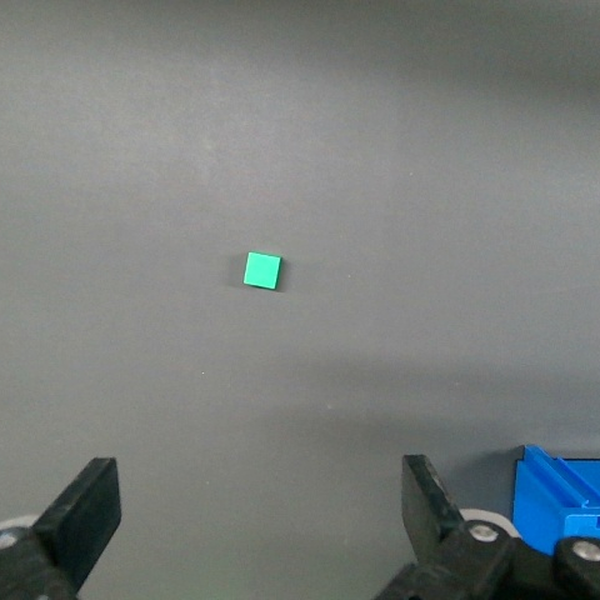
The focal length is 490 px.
> What lateral offset separates the blue bin at column 589, row 500 from the gripper's fingertips?
right 29.7 centimetres
> Point to a green cube, then give the depth in cm.
column 263, row 270, 54.8 centimetres
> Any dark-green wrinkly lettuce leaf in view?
no
